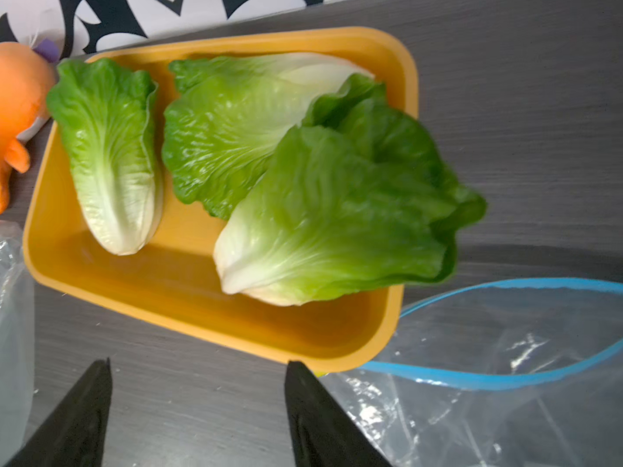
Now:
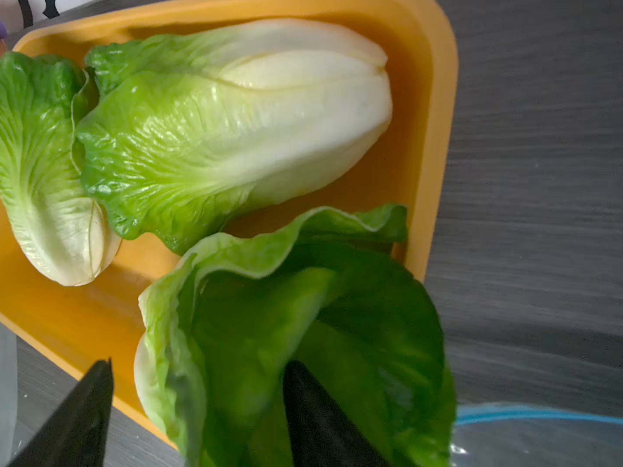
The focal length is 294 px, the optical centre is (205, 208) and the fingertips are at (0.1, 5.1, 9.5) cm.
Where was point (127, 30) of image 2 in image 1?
[190, 55]
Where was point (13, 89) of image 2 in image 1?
[103, 84]
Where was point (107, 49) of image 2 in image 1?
[184, 62]
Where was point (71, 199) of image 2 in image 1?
[136, 173]
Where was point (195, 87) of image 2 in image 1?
[261, 82]
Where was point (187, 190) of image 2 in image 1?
[246, 154]
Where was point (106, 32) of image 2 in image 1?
[172, 56]
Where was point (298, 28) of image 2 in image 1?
[322, 56]
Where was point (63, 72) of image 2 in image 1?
[143, 76]
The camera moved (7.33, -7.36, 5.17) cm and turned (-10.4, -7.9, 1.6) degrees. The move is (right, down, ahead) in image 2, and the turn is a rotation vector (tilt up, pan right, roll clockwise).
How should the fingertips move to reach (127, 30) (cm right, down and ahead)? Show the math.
Match in image 1: (190, 55)
Lens distortion: small
Without the rotation = (190, 55) rotated by (10.4, 7.9, -1.6) degrees = (226, -21)
Disparity in x = 226 - 127 = 99 px
Pixels from centre = 226 - 205 = 21 px
Depth = (focal length * move right - pixels from centre * move ahead) / disparity = (294 * 7.33 - 21 * 5.17) / 99 = (2155.02 - 108.57) / 99 = 2046.45 / 99 = 20.7 cm
Right of the camera ≈ -5.4 cm
Down from the camera ≈ -11.7 cm
From the fingertips = (right, down, depth) - fingertips = (-5.4, -11.7, 20.7) - (0.1, 5.1, 9.5) = (-5.5, -16.8, 11.2) cm
If I closed now, would that point be between the fingertips? no
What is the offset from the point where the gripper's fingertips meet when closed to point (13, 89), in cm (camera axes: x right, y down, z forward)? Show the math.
Match in image 1: (103, 84)
Lens distortion: small
Without the rotation = (103, 84) rotated by (10.4, 7.9, -1.6) degrees = (135, 25)
Disparity in x = 135 - 13 = 122 px
Pixels from centre = 135 - 205 = -70 px
Depth = (focal length * move right - pixels from centre * move ahead) / disparity = (294 * 7.33 - (-70) * 5.17) / 122 = (2155.02 - (-361.9)) / 122 = 2516.92 / 122 = 20.6 cm
Right of the camera ≈ -13.4 cm
Down from the camera ≈ -7.8 cm
From the fingertips = (right, down, depth) - fingertips = (-13.4, -7.8, 20.6) - (0.1, 5.1, 9.5) = (-13.5, -12.9, 11.1) cm
If I closed now, would that point be between the fingertips? no
